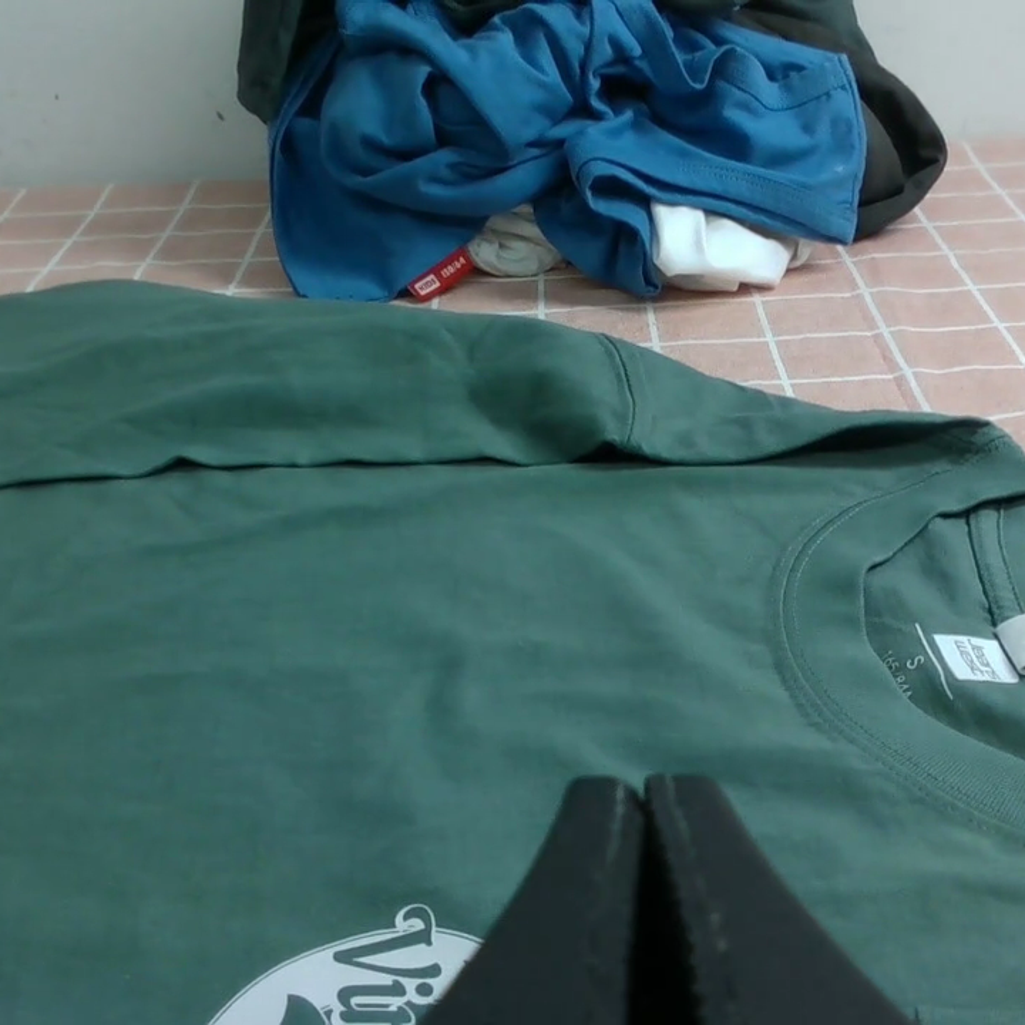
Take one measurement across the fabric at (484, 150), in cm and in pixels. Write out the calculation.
Actual span ~ 26.3 cm
Edge pixels: (271, 150), (863, 150)
Span in the image = 863 - 271 = 592 px
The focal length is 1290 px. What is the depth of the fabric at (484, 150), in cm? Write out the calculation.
Depth = focal length * actual span / span in the image = 1290 * 26.3 / 592 = 57.3 cm
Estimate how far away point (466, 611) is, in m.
0.391
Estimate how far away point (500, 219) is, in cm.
57.6
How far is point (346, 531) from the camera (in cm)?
43.0
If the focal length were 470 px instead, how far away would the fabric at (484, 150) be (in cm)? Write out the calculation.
Depth = focal length * actual span / span in the image = 470 * 26.3 / 592 = 20.9 cm
